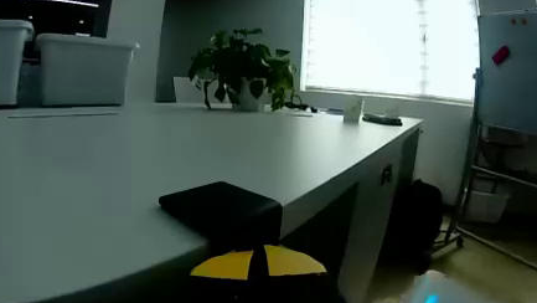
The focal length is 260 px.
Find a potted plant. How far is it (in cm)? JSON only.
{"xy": [243, 67], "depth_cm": 96.4}
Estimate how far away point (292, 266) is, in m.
0.084
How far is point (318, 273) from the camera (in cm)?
7.8
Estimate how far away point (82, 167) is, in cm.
19.0
